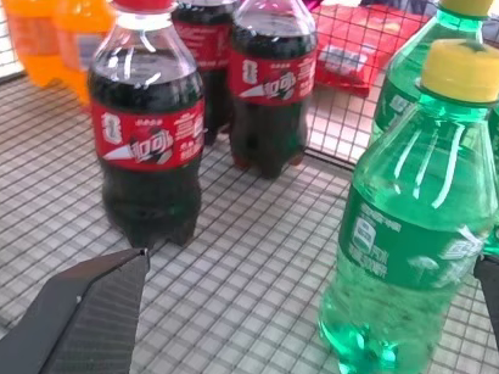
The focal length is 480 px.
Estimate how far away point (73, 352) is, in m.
0.067
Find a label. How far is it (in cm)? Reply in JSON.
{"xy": [132, 141], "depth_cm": 24.8}
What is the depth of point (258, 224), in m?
0.346
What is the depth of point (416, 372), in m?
0.251
